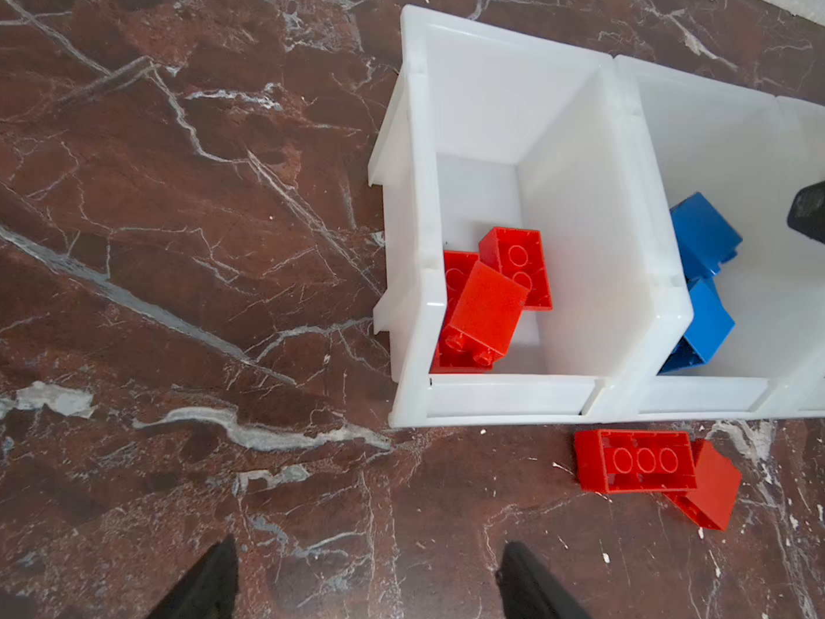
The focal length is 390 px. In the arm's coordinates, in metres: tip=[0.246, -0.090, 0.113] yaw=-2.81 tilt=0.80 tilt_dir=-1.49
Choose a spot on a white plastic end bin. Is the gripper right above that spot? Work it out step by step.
White plastic end bin: at (515, 140)
Where the gripper would land: (310, 518)
Gap right in the picture ≈ 0.120 m
Gap up in the picture ≈ 0.211 m
Picture right, in the arm's axes = (cos(yaw), sin(yaw)) = (cos(-2.81), sin(-2.81)) = (-0.946, -0.326)
Picture up, in the arm's axes = (-sin(yaw), cos(yaw)) = (0.326, -0.946)
Move = gap right · picture right + gap up · picture up = 0.120 · (-0.946, -0.326) + 0.211 · (0.326, -0.946) = (-0.045, -0.239) m
Target = tip + move = (0.246, -0.090) + (-0.045, -0.239) = (0.201, -0.329) m
Length of the move = √((-0.045)² + (-0.239)²) = 0.243 m
Lined up (within 0.02 m)? 0.243 ≥ 0.02, so no
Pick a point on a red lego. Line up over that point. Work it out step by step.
Red lego: at (624, 461)
Where the gripper would land: (310, 518)
Gap right in the picture ≈ 0.173 m
Gap up in the picture ≈ 0.025 m
Picture right, in the arm's axes = (cos(yaw), sin(yaw)) = (cos(-2.81), sin(-2.81)) = (-0.946, -0.326)
Picture up, in the arm's axes = (-sin(yaw), cos(yaw)) = (0.326, -0.946)
Move = gap right · picture right + gap up · picture up = 0.173 · (-0.946, -0.326) + 0.025 · (0.326, -0.946) = (-0.156, -0.080) m
Target = tip + move = (0.246, -0.090) + (-0.156, -0.080) = (0.090, -0.170) m
Length of the move = √((-0.156)² + (-0.080)²) = 0.175 m
Lined up to begin with (within 0.02 m)? 0.175 ≥ 0.02, so no
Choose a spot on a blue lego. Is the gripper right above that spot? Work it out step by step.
Blue lego: at (709, 242)
Where the gripper would land: (310, 518)
Gap right in the picture ≈ 0.232 m
Gap up in the picture ≈ 0.145 m
Picture right, in the arm's axes = (cos(yaw), sin(yaw)) = (cos(-2.81), sin(-2.81)) = (-0.946, -0.326)
Picture up, in the arm's axes = (-sin(yaw), cos(yaw)) = (0.326, -0.946)
Move = gap right · picture right + gap up · picture up = 0.232 · (-0.946, -0.326) + 0.145 · (0.326, -0.946) = (-0.172, -0.213) m
Target = tip + move = (0.246, -0.090) + (-0.172, -0.213) = (0.074, -0.303) m
Length of the move = √((-0.172)² + (-0.213)²) = 0.274 m
Lined up (within 0.02 m)? 0.274 ≥ 0.02, so no
